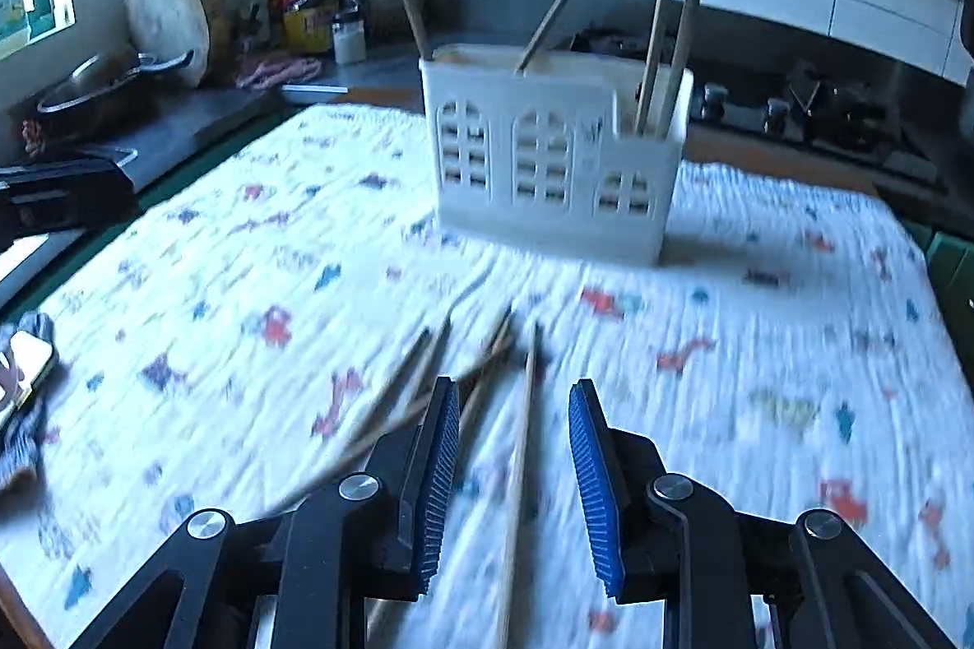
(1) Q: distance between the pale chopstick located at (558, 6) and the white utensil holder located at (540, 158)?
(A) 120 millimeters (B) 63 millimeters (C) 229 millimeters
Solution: A
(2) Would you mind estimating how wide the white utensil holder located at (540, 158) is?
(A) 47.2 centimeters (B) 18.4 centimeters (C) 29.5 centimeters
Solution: B
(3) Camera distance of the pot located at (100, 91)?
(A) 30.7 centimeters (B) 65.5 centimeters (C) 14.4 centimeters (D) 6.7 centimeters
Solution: B
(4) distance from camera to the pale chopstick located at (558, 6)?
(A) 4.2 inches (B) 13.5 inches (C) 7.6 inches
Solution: B
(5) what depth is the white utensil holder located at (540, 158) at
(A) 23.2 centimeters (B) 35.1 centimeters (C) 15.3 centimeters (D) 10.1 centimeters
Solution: B
